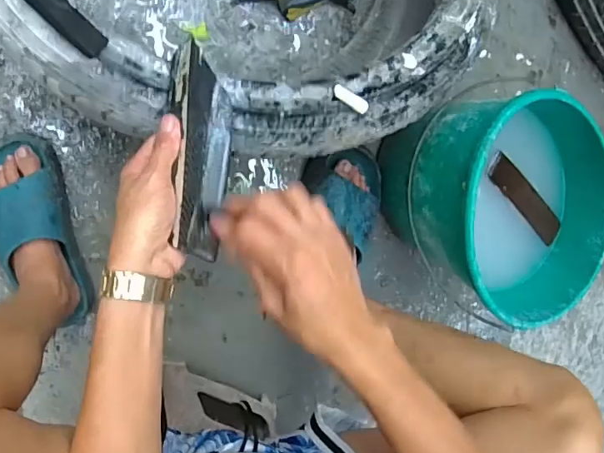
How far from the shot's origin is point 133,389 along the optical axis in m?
0.34

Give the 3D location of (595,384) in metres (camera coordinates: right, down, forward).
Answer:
(0.734, 0.320, 1.052)

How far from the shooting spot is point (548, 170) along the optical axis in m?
0.67

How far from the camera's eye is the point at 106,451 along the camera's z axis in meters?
0.32

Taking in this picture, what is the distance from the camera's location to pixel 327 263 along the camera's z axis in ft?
1.19

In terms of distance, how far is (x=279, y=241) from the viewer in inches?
13.91

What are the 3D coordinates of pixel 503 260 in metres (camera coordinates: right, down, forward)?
(0.267, 0.032, 0.637)

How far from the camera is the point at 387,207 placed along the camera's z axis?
74.1cm

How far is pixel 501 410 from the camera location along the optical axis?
452 mm

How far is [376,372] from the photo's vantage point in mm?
363

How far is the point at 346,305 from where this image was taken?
14.43 inches

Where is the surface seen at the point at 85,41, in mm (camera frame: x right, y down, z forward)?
(-164, -159, 375)
